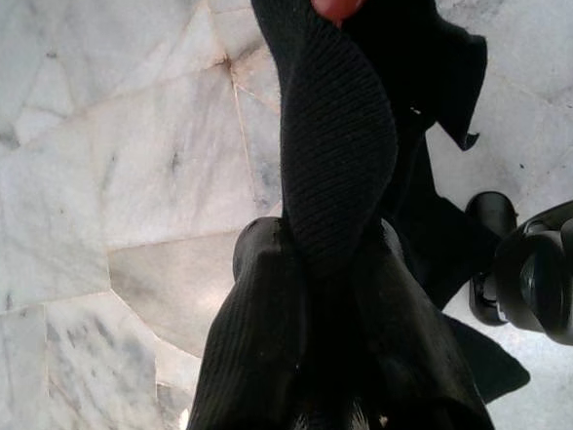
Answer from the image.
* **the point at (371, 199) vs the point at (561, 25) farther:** the point at (561, 25)
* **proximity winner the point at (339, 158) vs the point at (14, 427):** the point at (339, 158)
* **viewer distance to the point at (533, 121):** 22.3 inches
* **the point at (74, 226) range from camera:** 34.1 inches
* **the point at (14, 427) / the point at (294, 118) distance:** 48.3 inches
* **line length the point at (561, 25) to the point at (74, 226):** 37.5 inches
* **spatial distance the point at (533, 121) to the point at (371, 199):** 24.4 inches
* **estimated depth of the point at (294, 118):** 2.6 inches
